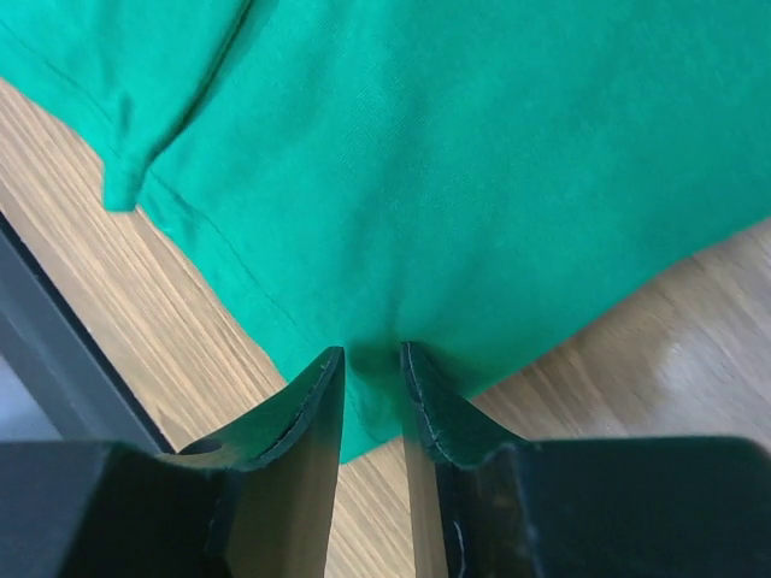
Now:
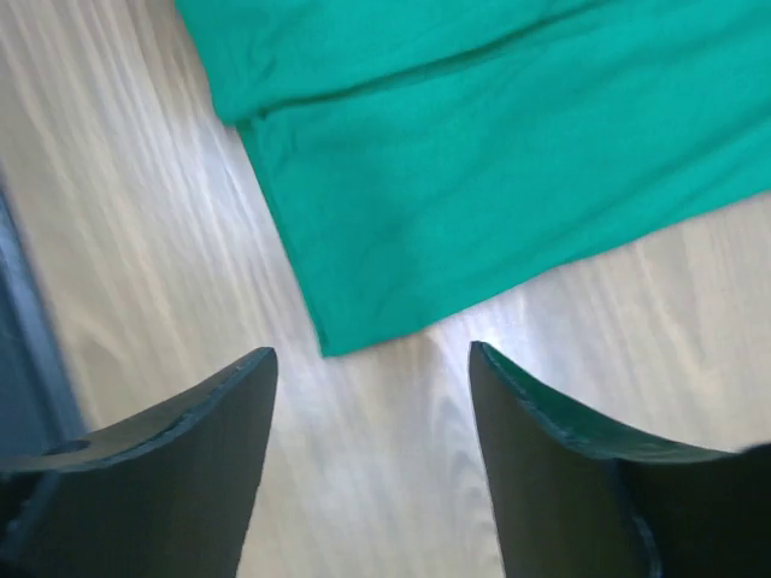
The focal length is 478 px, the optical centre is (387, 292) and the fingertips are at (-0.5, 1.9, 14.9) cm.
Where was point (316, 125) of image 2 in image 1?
[188, 172]
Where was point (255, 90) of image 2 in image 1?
[122, 159]
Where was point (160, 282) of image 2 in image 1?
[174, 360]
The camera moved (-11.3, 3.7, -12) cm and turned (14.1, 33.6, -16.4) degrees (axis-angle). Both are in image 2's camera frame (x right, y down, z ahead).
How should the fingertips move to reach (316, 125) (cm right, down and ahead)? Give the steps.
Match in image 1: (188, 172)
Lens distortion: small
Without the rotation = (188, 172) rotated by (-14.1, -33.6, 16.4) degrees = (-222, 131)
Parallax in x = -222 - 316 = -538 px
Pixels from centre = -222 - 387 = -609 px
Depth = (focal length × move right - pixels from centre × move ahead) / parallax = (478 × (-11.3) - (-609) × (-12)) / (-538) = (-5401.4 - 7308) / (-538) = -12709.4 / (-538) = 23.6 cm
Right of the camera = (x - centre x) × depth / focal length = (316 - 387) × 23.6 / 478 = -3.5 cm
Down from the camera = (y - centre y) × depth / focal length = (125 - 292) × 23.6 / 478 = -8.2 cm
From the fingertips = (right, down, depth) - fingertips = (-3.5, -8.2, 23.6) - (-0.5, 1.9, 14.9) = (-3.0, -10.1, 8.7) cm
Would the fingertips close on that exact spot? no
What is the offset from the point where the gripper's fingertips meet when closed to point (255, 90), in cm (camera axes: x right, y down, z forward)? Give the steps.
Match in image 1: (122, 159)
Lens distortion: small
Without the rotation = (122, 159) rotated by (-14.1, -33.6, 16.4) degrees = (-365, 59)
Parallax in x = -365 - 255 = -620 px
Pixels from centre = -365 - 387 = -752 px
Depth = (focal length × move right - pixels from centre × move ahead) / parallax = (478 × (-11.3) - (-752) × (-12)) / (-620) = (-5401.4 - 9024) / (-620) = -14425.4 / (-620) = 23.3 cm
Right of the camera = (x - centre x) × depth / focal length = (255 - 387) × 23.3 / 478 = -6.4 cm
Down from the camera = (y - centre y) × depth / focal length = (90 - 292) × 23.3 / 478 = -9.8 cm
From the fingertips = (right, down, depth) - fingertips = (-6.4, -9.8, 23.3) - (-0.5, 1.9, 14.9) = (-5.9, -11.7, 8.4) cm
Would the fingertips close on that exact spot? no
